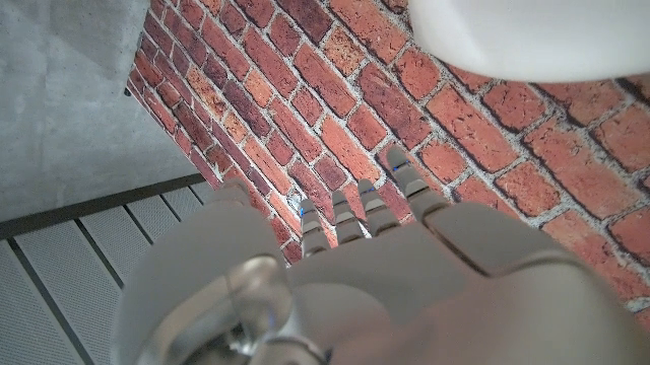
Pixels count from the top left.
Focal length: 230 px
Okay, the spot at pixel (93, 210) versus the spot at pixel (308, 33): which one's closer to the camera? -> The spot at pixel (308, 33).
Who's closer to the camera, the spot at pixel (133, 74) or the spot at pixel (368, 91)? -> The spot at pixel (368, 91).
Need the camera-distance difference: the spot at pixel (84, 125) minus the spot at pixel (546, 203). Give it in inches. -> 19.6 inches.
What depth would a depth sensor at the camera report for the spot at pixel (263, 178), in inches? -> 27.0 inches.
